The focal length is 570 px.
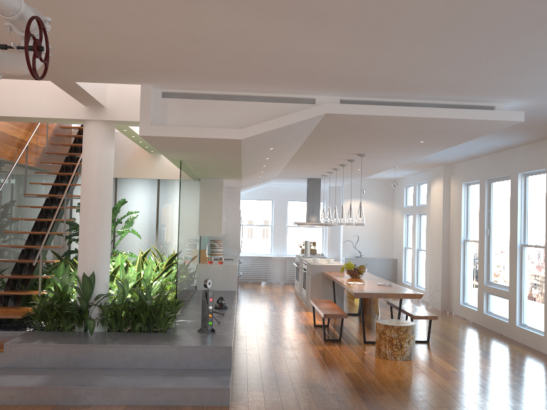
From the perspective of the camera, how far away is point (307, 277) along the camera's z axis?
10.6 m

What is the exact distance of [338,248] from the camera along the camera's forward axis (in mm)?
14908

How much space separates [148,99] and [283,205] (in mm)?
10131

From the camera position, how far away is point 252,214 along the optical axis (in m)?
15.0

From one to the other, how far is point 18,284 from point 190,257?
2.44 metres

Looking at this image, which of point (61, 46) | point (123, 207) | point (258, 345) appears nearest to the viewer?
point (61, 46)

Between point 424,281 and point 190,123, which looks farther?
point 424,281

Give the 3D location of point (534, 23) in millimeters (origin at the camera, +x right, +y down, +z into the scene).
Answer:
(1460, -1016, 3185)

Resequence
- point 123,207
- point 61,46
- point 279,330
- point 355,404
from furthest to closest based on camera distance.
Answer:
point 123,207 > point 279,330 > point 355,404 > point 61,46

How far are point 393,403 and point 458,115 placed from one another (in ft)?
8.56

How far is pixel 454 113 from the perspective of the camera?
510 cm

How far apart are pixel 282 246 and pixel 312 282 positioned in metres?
4.89

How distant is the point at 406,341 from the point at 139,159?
19.4ft

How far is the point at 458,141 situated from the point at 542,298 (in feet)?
8.37

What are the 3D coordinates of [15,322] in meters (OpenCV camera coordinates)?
(-2.85, 1.30, 6.41)

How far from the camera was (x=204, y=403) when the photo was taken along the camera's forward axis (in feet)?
15.8

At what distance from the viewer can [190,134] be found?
196 inches

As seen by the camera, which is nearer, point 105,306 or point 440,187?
point 105,306

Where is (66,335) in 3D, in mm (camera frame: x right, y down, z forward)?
(-2046, 1299, 5732)

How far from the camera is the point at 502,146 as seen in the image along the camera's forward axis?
8002mm

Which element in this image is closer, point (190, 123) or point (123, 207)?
point (190, 123)

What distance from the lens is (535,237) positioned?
7697mm

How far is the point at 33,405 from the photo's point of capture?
475 centimetres
